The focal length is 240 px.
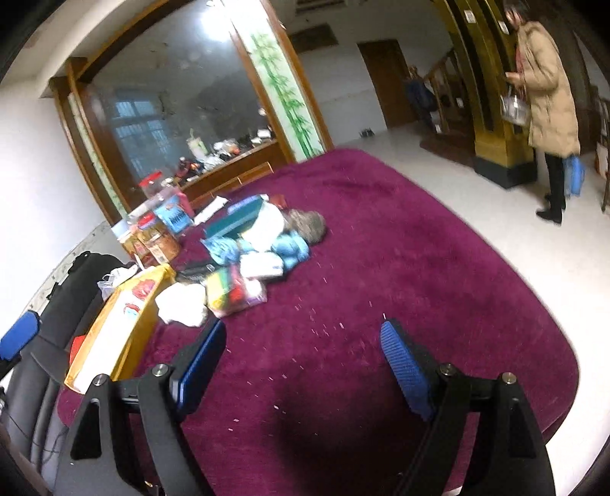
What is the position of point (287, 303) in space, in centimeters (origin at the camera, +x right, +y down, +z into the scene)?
(-2.0, 5.6, 27.7)

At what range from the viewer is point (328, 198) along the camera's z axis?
478 mm

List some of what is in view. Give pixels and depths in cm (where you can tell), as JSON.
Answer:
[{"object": "black chair", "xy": [76, 282]}, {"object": "white cloth", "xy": [183, 303], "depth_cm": 30.5}, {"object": "yellow-rimmed white tray", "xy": [142, 324], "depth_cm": 31.2}, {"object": "tan coat", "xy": [549, 91]}, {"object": "yellow-green sponge pack", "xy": [228, 286], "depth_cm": 27.0}]

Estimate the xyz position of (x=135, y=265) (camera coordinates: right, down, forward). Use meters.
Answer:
(-0.545, 0.026, 0.613)

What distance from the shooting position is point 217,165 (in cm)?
127.6

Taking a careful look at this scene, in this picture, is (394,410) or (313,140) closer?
(394,410)

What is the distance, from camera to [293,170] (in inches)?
29.68

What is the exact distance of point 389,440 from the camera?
118mm

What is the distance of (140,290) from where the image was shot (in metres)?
0.411

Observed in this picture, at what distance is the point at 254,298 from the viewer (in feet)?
0.946

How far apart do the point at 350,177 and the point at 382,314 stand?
15.75 inches

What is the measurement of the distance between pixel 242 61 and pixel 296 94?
41.1cm

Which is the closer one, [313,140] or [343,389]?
[343,389]

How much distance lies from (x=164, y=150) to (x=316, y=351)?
5.759 feet

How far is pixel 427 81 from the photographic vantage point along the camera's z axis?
2.099m

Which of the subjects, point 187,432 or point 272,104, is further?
point 272,104

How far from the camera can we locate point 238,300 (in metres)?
0.272

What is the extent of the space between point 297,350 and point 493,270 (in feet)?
0.720
